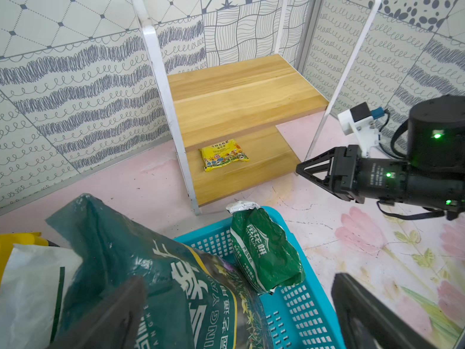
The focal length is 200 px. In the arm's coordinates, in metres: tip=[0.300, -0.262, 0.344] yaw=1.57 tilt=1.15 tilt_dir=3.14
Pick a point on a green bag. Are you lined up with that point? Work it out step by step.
Green bag: at (267, 257)
Going straight down, the gripper lands at: (239, 317)
Gap right in the picture ≈ 0.034 m
Gap up in the picture ≈ 0.059 m
Picture right, in the arm's axes = (cos(yaw), sin(yaw)) = (cos(1.57), sin(1.57)) = (0.001, 1.000)
Picture up, in the arm's axes = (-sin(yaw), cos(yaw)) = (-1.000, 0.001)
Move = gap right * picture right + gap up * picture up = 0.034 * (0.001, 1.000) + 0.059 * (-1.000, 0.001) = (-0.059, 0.034) m
Goal = tip + move = (0.300, -0.262) + (-0.059, 0.034) = (0.241, -0.228) m
Length of the move = sqrt((-0.059)^2 + 0.034^2) = 0.068 m
Lined up (within 0.02 m)? 0.068 >= 0.02, so no
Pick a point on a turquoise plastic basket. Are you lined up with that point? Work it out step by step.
Turquoise plastic basket: at (298, 308)
Going straight down, the gripper lands at: (239, 317)
Gap right in the picture ≈ 0.099 m
Gap up in the picture ≈ 0.024 m
Picture right, in the arm's axes = (cos(yaw), sin(yaw)) = (cos(1.57), sin(1.57)) = (0.001, 1.000)
Picture up, in the arm's axes = (-sin(yaw), cos(yaw)) = (-1.000, 0.001)
Move = gap right * picture right + gap up * picture up = 0.099 * (0.001, 1.000) + 0.024 * (-1.000, 0.001) = (-0.024, 0.099) m
Goal = tip + move = (0.300, -0.262) + (-0.024, 0.099) = (0.276, -0.163) m
Length of the move = sqrt((-0.024)^2 + 0.099^2) = 0.102 m
Lined up (within 0.02 m)? 0.102 >= 0.02, so no
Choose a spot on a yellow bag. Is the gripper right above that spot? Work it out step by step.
Yellow bag: at (225, 152)
Going straight down, the gripper lands at: (239, 317)
Gap right in the picture ≈ -0.032 m
Gap up in the picture ≈ 0.325 m
Picture right, in the arm's axes = (cos(yaw), sin(yaw)) = (cos(1.57), sin(1.57)) = (0.001, 1.000)
Picture up, in the arm's axes = (-sin(yaw), cos(yaw)) = (-1.000, 0.001)
Move = gap right * picture right + gap up * picture up = -0.032 * (0.001, 1.000) + 0.325 * (-1.000, 0.001) = (-0.325, -0.032) m
Goal = tip + move = (0.300, -0.262) + (-0.325, -0.032) = (-0.025, -0.294) m
Length of the move = sqrt((-0.325)^2 + (-0.032)^2) = 0.327 m
Lined up (within 0.02 m)? 0.327 >= 0.02, so no
